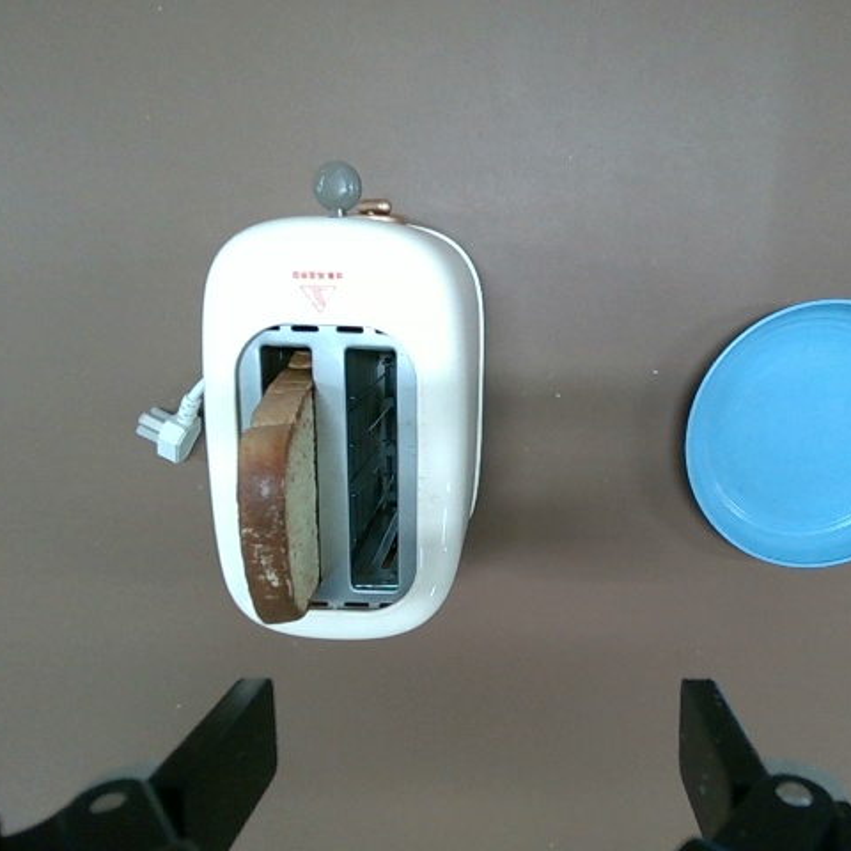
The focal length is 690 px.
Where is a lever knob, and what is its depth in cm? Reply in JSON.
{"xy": [337, 183], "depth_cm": 33.6}
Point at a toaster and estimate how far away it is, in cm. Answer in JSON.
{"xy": [344, 426], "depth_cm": 34.6}
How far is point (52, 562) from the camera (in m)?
0.528
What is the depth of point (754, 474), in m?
0.514
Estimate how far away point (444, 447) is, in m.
0.346
